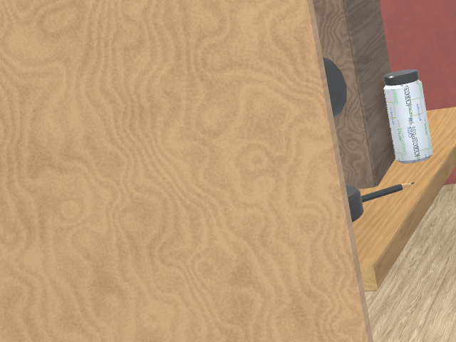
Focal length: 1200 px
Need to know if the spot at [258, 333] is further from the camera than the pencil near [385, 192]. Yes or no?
no
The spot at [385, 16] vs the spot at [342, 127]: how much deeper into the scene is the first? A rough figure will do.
293 centimetres
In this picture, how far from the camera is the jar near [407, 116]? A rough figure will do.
188 centimetres
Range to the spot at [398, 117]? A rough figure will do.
189 centimetres
